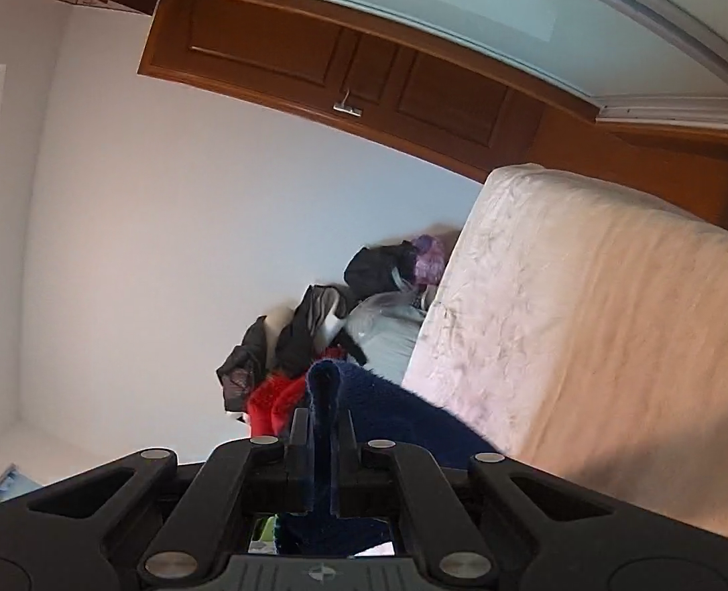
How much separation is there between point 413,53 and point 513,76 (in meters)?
1.141

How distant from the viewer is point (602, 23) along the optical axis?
2.184 feet

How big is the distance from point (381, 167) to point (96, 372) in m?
2.226

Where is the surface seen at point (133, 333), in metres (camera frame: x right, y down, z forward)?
(-1.400, 0.230, 2.818)

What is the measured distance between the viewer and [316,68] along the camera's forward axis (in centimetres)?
229.6

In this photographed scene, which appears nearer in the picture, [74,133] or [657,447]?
[657,447]

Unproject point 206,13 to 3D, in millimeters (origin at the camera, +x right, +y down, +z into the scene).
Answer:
(-788, -1476, 2219)

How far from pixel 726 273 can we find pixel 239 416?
96.98 inches

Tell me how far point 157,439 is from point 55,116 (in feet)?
7.147

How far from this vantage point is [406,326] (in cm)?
216.4

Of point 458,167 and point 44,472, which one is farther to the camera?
point 44,472

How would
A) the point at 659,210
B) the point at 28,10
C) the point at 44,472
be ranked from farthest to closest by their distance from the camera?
the point at 44,472 → the point at 28,10 → the point at 659,210

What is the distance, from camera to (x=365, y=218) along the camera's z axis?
8.321 feet

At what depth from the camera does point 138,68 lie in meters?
2.244

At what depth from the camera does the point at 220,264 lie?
265.1cm

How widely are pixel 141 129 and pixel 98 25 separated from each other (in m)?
0.718

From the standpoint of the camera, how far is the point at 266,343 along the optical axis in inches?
94.86

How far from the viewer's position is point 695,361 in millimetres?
220

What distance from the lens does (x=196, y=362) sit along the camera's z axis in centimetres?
284.0

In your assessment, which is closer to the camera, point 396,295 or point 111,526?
point 111,526

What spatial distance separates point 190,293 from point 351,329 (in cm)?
104.0

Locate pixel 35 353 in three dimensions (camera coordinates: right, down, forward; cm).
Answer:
(-229.0, 40.5, 294.8)

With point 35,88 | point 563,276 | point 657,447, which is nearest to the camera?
point 657,447
